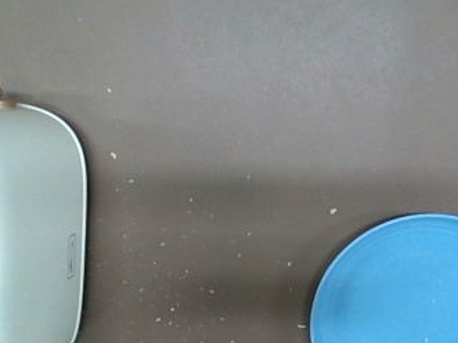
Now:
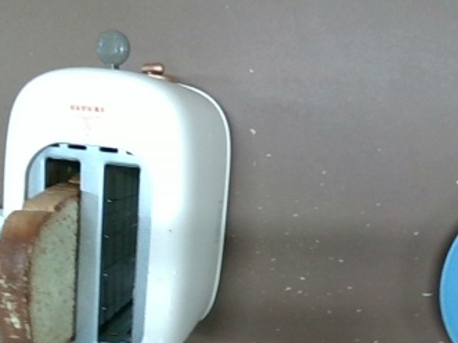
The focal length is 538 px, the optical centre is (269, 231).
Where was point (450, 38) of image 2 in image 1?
[321, 59]
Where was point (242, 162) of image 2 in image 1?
[104, 188]
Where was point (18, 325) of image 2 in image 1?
out of view
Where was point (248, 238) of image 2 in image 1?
[114, 268]
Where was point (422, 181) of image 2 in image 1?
[295, 210]
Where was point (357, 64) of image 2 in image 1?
[223, 85]
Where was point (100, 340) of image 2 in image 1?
out of view
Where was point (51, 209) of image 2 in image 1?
out of view
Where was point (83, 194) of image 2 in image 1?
out of view
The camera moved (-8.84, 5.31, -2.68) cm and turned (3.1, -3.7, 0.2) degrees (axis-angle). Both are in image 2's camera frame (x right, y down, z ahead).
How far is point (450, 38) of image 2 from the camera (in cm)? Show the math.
Same point in image 1: (321, 59)
Lens distortion: small
Without the rotation = (321, 59) rotated by (-3.1, 3.7, -0.2) degrees = (355, 89)
Parallax in x = 355 - 450 = -95 px
Pixels from centre = 355 - 269 = 86 px
Depth = (focal length * move right - pixels from centre * move ahead) / parallax = (538 * (-8.84) - 86 * (-2.68)) / (-95) = (-4755.92 - (-230.48)) / (-95) = -4525.44 / (-95) = 47.6 cm
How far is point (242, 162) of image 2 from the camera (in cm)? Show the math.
Same point in image 1: (104, 188)
Lens distortion: small
Without the rotation = (104, 188) rotated by (-3.1, 3.7, -0.2) degrees = (142, 218)
Parallax in x = 142 - 242 = -100 px
Pixels from centre = 142 - 269 = -127 px
Depth = (focal length * move right - pixels from centre * move ahead) / parallax = (538 * (-8.84) - (-127) * (-2.68)) / (-100) = (-4755.92 - 340.36) / (-100) = -5096.28 / (-100) = 51.0 cm
